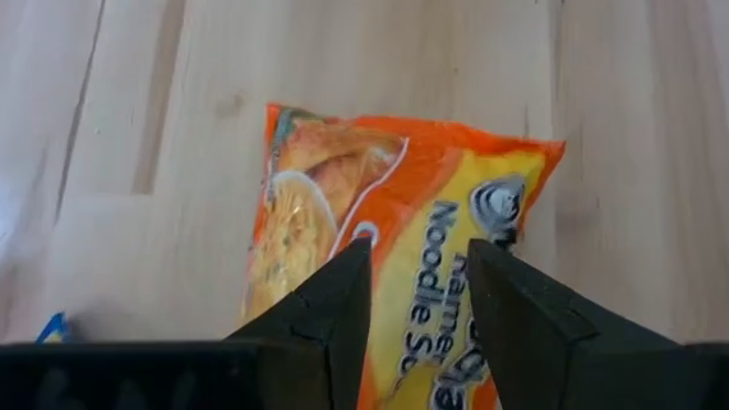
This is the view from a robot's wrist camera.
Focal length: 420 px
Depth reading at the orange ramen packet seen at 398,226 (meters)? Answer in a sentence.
That's 0.135 m.
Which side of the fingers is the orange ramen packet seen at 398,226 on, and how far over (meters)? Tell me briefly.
About 0.005 m to the left.
